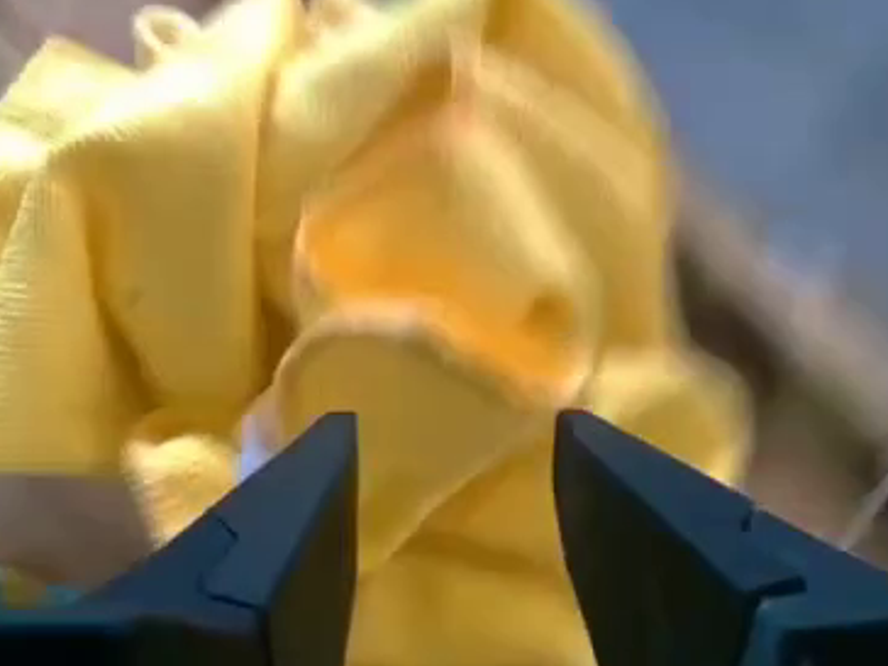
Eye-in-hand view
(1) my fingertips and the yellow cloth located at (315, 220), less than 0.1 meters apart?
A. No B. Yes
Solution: B
